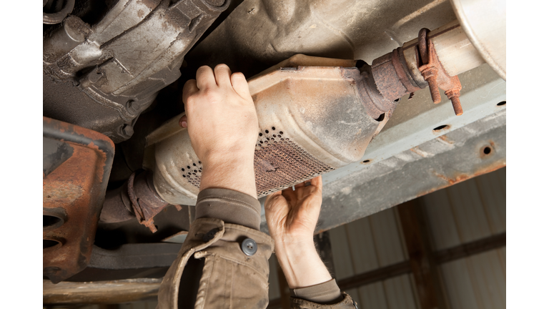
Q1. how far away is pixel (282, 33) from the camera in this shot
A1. 79.3 cm

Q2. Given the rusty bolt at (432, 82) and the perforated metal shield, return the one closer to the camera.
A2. The rusty bolt

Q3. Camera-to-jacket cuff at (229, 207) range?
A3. 67.2 cm

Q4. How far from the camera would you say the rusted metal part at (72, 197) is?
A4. 80.8 cm

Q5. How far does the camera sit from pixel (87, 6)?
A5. 71.4 cm

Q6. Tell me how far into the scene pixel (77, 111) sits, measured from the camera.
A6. 81.0 cm

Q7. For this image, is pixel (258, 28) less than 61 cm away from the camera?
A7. Nope

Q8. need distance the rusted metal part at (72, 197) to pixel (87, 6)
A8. 27.5 cm

